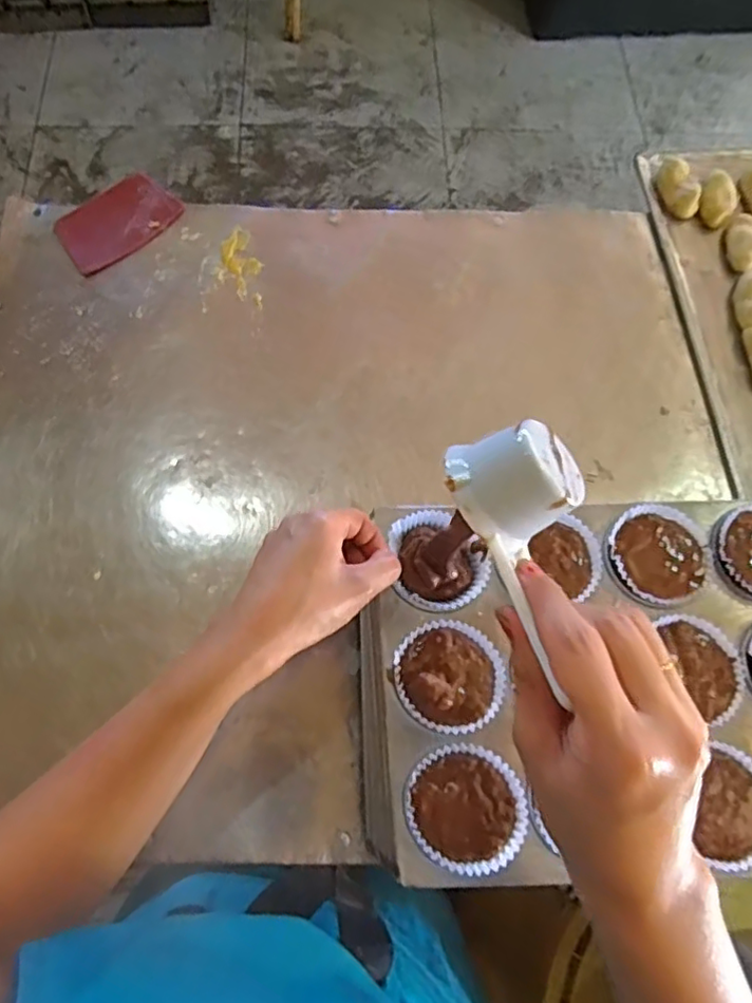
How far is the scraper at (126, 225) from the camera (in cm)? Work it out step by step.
Edges: (68, 256), (168, 191)
Physical span: about 12.2 cm
Span in pixels = sqrt((168 - 68)^2 + (256 - 191)^2) = 119 px
Focal length: about 630 px
Distance from the camera = focal length * physical span / span in pixels = 630 * 12.2 / 119 = 64.6 cm
